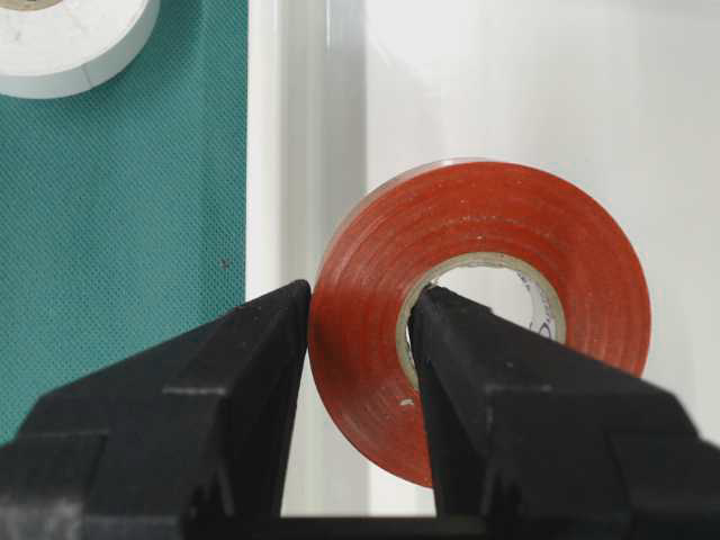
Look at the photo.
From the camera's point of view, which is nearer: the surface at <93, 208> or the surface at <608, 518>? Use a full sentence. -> Looking at the surface at <93, 208> and the surface at <608, 518>, what sits nearer the lens is the surface at <608, 518>.
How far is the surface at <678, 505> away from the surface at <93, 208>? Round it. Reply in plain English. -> Straight-line distance, the surface at <678, 505> to the surface at <93, 208>: 7 inches.
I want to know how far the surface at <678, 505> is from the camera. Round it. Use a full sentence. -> The estimated depth of the surface at <678, 505> from the camera is 3 inches.
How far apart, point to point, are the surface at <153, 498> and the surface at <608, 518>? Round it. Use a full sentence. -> The surface at <608, 518> lies at a distance from the surface at <153, 498> of about 2 inches.
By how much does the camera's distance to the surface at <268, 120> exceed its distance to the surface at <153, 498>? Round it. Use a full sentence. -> The camera's distance to the surface at <268, 120> is greater than its distance to the surface at <153, 498> by 4 inches.
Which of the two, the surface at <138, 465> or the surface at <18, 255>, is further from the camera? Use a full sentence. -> Out of the surface at <138, 465> and the surface at <18, 255>, the one further from the camera is the surface at <18, 255>.
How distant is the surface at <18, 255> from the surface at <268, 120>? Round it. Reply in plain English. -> Straight-line distance, the surface at <268, 120> to the surface at <18, 255>: 3 inches.
